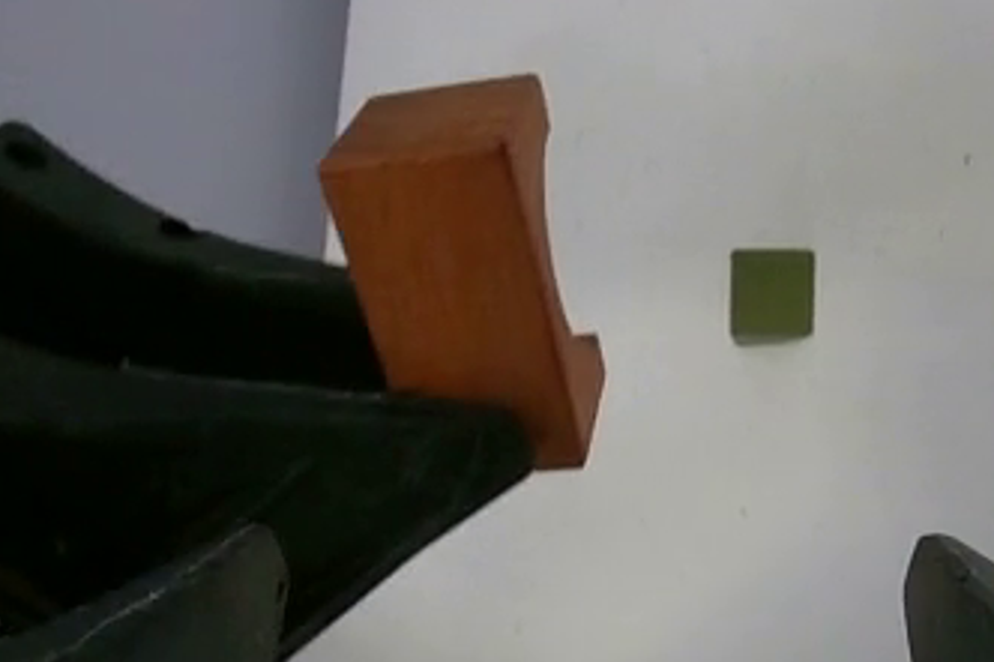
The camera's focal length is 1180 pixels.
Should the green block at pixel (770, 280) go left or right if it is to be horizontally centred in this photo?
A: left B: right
A

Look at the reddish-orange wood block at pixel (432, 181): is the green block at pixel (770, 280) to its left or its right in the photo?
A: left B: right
B

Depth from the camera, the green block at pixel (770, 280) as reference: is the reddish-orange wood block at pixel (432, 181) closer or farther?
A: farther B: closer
B

